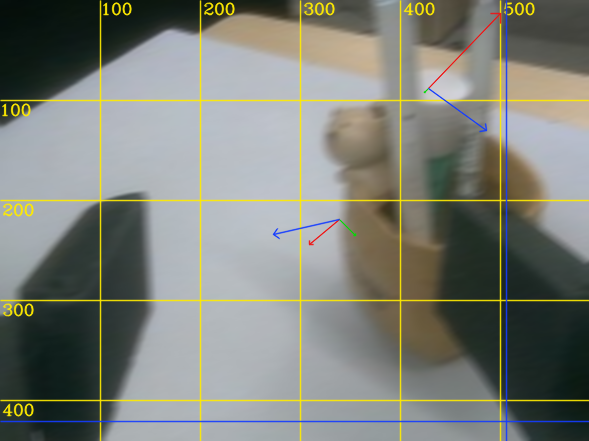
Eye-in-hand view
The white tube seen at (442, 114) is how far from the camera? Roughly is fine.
About 21 centimeters from the camera.
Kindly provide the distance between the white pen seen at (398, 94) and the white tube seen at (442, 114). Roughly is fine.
2 centimeters
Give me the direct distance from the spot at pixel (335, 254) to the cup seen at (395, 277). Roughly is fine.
Somewhere around 9 centimeters.
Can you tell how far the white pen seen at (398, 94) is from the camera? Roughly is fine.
Close to 20 centimeters.
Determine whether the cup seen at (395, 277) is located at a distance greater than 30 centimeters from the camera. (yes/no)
no
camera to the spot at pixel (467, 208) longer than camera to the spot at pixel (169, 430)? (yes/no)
no
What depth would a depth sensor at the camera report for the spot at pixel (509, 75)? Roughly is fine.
Estimated at 44 centimeters.
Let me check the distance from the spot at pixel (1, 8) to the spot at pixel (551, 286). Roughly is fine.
About 112 centimeters apart.
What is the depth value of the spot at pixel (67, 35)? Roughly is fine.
Somewhere near 105 centimeters.
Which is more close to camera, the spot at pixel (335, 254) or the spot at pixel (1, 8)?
It looks like the spot at pixel (335, 254) is nearer.
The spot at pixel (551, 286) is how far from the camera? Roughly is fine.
Estimated at 7 centimeters.
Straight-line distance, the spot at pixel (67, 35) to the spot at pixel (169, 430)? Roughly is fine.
The distance is about 103 centimeters.
